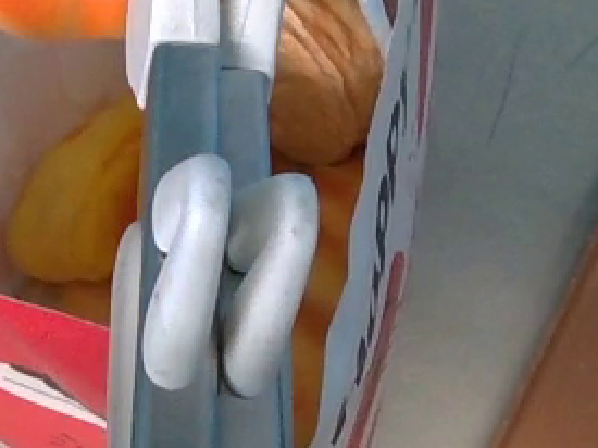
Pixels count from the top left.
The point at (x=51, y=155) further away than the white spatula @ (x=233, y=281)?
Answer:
Yes
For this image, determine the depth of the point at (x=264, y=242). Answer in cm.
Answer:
8.6 cm
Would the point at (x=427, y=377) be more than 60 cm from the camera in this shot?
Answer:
No
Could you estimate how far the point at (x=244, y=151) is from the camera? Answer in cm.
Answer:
9.9 cm
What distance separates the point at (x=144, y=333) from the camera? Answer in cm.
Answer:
8.4 cm
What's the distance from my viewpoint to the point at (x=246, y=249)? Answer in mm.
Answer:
88 mm
